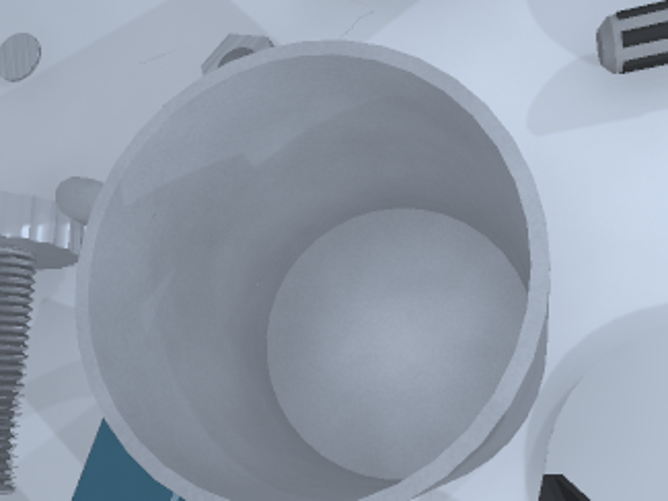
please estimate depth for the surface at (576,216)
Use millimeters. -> 214 mm.
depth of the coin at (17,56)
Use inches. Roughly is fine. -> 11 in.
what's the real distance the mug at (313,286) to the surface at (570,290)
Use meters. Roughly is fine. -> 0.08 m.
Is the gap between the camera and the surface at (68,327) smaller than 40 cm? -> Yes.
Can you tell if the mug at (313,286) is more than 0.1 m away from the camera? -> Yes.
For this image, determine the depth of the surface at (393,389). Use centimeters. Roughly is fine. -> 21 cm.
